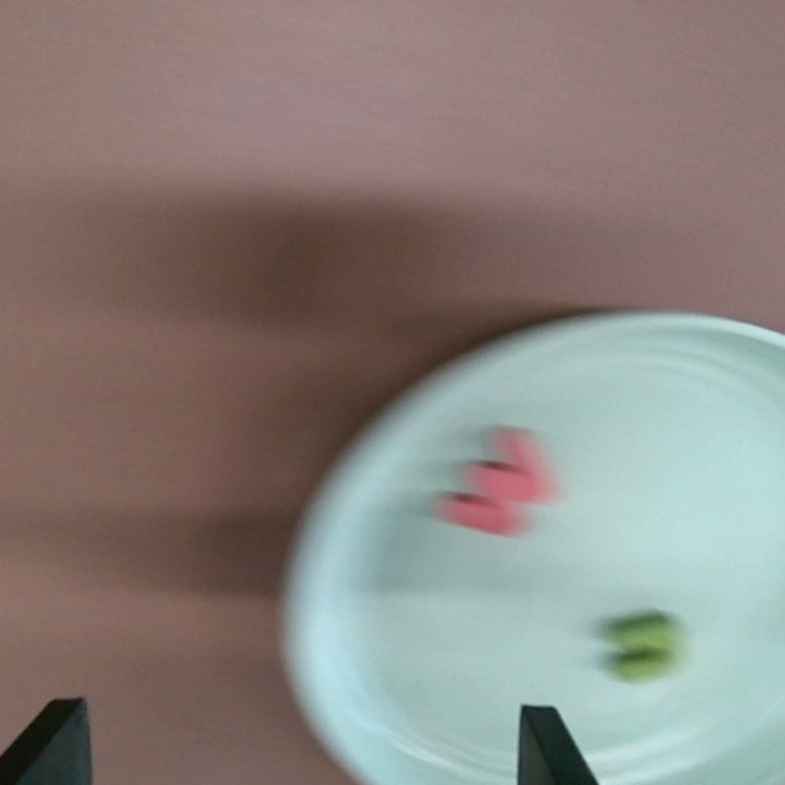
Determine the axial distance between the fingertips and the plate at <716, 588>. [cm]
8.4 centimeters
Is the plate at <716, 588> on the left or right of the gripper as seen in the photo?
right
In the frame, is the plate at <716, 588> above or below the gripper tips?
above
